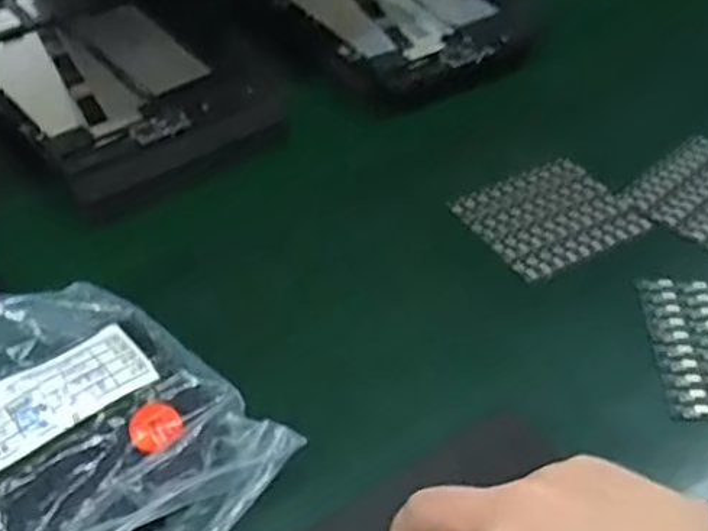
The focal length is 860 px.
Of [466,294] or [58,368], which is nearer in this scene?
[58,368]

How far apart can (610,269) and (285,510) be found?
0.24m

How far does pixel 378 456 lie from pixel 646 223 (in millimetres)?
235

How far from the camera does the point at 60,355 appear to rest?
41.1 centimetres

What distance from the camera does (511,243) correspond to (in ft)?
1.76

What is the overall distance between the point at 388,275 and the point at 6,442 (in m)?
0.24

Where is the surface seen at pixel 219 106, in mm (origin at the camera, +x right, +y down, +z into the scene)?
(-90, -104, 580)

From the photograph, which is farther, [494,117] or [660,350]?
[494,117]

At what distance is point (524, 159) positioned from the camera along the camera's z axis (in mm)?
616

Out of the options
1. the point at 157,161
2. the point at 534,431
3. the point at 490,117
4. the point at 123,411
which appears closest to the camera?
the point at 123,411

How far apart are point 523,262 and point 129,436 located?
25.7 cm

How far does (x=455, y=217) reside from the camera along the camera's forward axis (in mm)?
551

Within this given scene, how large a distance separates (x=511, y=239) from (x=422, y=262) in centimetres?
6.0

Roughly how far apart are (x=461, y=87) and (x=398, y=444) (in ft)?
0.94

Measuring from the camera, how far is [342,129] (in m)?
0.58

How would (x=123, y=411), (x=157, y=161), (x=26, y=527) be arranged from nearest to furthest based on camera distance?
1. (x=26, y=527)
2. (x=123, y=411)
3. (x=157, y=161)

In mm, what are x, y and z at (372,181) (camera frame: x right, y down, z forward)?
(11, -52, 557)

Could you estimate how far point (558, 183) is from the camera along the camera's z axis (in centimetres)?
57.3

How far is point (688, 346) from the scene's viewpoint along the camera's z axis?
487 millimetres

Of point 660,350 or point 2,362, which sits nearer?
point 2,362

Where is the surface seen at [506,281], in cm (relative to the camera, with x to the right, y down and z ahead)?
(8.8, 1.0, 51.5)

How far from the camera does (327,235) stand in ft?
1.75

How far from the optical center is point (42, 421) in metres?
0.39
